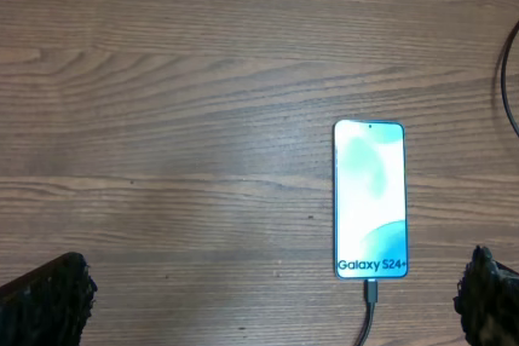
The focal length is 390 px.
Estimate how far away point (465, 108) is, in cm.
44.0
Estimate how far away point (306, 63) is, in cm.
42.0
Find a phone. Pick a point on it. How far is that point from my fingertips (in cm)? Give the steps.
Where the fingertips would meet: pixel (278, 276), depth ≈ 9.5 cm
Phone: pixel (369, 149), depth ≈ 40.9 cm
Ahead = object depth - fingertip depth = 40.9 - 9.5 = 31.4 cm
Right of the fingertips ≈ 9.1 cm
Down from the fingertips ≈ -2.1 cm
Distance = sqrt(ahead^2 + right^2 + down^2) = sqrt(31.4^2 + 9.1^2 + (-2.1)^2) = 32.8 cm
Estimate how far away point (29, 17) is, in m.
0.385
